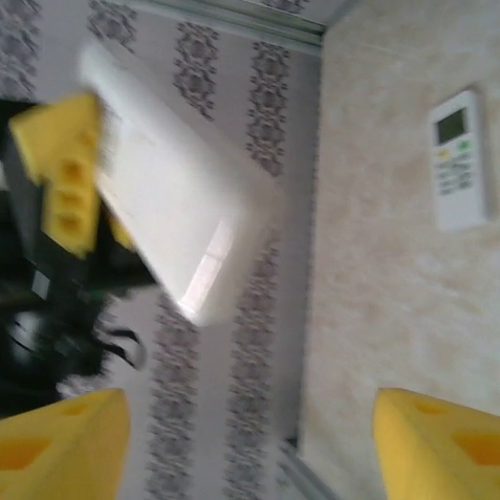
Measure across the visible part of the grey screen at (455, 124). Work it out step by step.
True span ≈ 3.0 cm
Endpoints: (438, 133), (466, 119)
Span in pixels = sqrt((466 - 438)^2 + (133 - 119)^2) = 31 px
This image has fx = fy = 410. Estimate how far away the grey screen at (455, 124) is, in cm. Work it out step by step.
Depth = focal length * true span / span in pixels = 410 * 3.0 / 31 = 39.7 cm
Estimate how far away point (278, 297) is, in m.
0.737
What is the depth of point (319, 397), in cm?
63.5
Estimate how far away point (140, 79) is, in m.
0.152
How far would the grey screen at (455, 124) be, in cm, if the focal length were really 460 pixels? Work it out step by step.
Depth = focal length * true span / span in pixels = 460 * 3.0 / 31 = 44.5 cm
